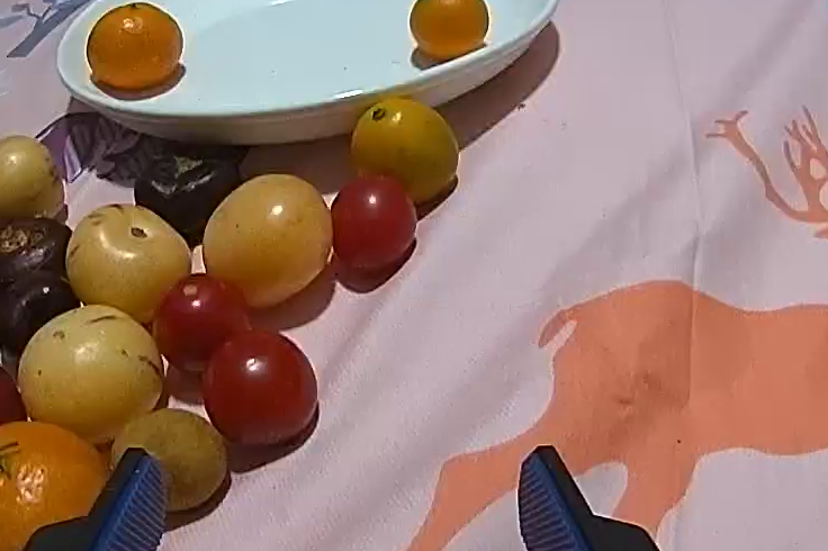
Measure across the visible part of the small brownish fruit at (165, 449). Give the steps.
Real size: about 2.9 cm
Edge pixels: (130, 422), (221, 491)
Size in the image = sqrt((221 - 130)^2 + (491 - 422)^2) = 114 px
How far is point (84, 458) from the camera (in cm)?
15.5
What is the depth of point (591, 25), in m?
0.336
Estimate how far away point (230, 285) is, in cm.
19.7
